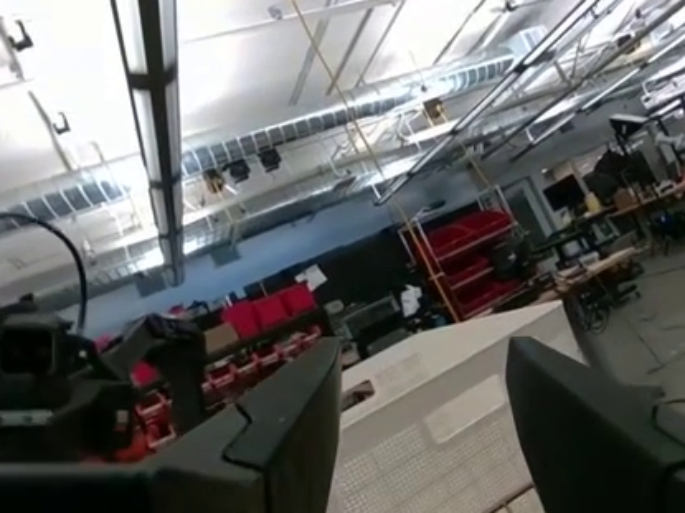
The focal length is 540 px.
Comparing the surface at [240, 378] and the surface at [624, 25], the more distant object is the surface at [624, 25].
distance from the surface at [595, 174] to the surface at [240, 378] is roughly 4.20 m
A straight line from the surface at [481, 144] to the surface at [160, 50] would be 4.01 m long.
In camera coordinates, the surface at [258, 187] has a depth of 4.97 m.
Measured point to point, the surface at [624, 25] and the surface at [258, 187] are 3.79 m apart.
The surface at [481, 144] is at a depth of 5.40 m.
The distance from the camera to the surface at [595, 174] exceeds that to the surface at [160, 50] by 3.11 m.
